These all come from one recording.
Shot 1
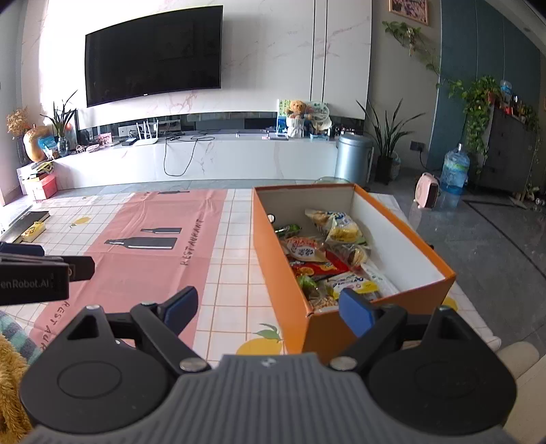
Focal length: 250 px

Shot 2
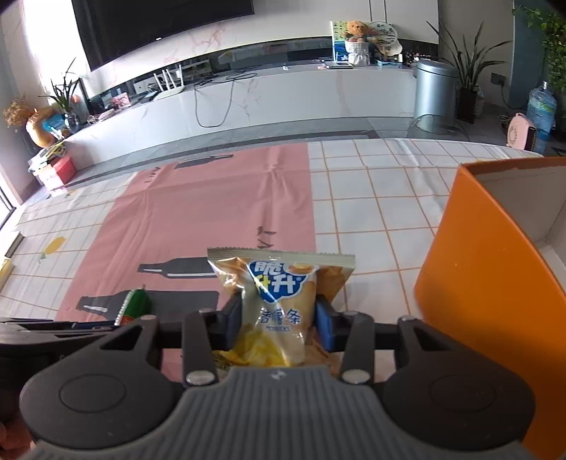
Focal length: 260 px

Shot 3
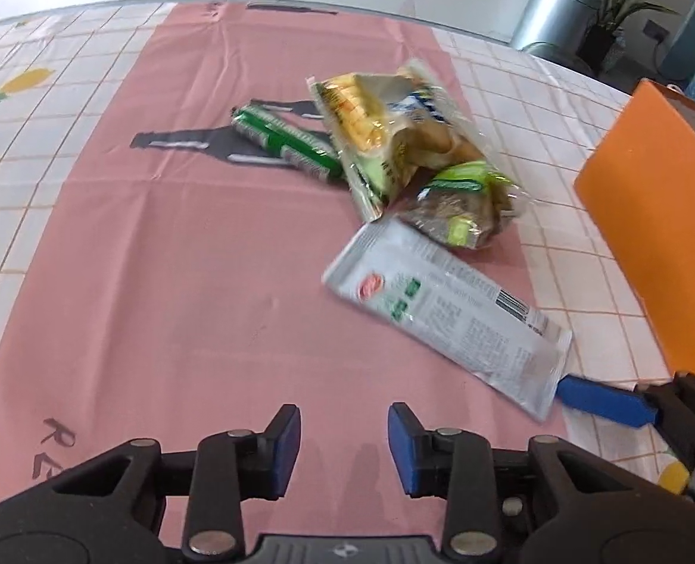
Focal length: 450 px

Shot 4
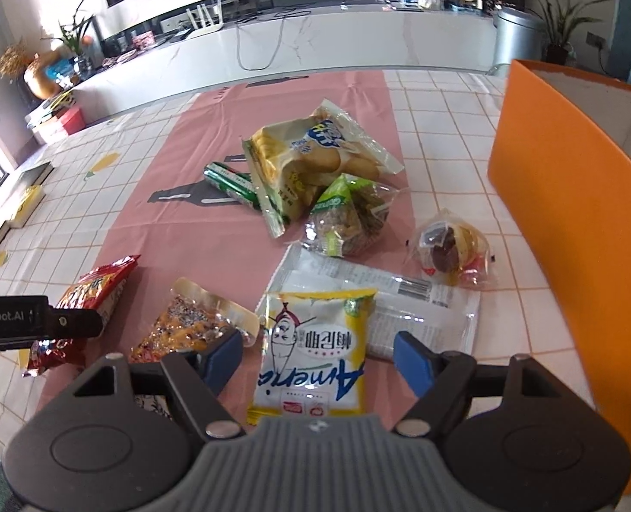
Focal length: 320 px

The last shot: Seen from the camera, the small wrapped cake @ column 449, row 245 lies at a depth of 0.6 ft.
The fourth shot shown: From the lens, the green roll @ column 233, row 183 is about 0.9 ft away.
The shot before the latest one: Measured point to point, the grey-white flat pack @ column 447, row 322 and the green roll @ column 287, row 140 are 0.5 ft apart.
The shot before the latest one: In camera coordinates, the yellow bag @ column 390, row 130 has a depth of 0.8 ft.
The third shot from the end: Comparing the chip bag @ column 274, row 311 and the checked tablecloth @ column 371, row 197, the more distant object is the checked tablecloth.
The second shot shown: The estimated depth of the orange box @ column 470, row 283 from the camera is 0.4 ft.
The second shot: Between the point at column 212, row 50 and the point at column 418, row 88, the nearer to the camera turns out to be the point at column 418, row 88.
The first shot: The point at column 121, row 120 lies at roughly 5.9 ft from the camera.
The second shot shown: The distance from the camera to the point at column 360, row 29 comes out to 3.8 ft.
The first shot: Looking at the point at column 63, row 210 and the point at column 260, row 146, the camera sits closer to the point at column 63, row 210.
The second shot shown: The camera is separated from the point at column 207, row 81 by 4.6 ft.
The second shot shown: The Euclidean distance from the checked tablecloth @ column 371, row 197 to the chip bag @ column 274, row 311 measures 0.7 ft.
